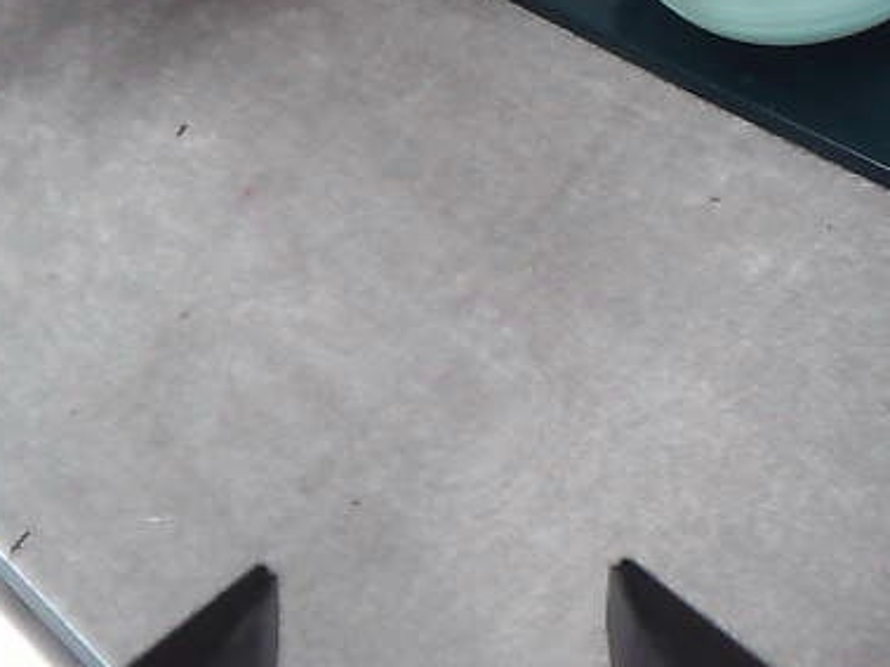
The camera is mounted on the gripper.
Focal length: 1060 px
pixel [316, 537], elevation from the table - 0 millimeters
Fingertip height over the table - 177 millimeters
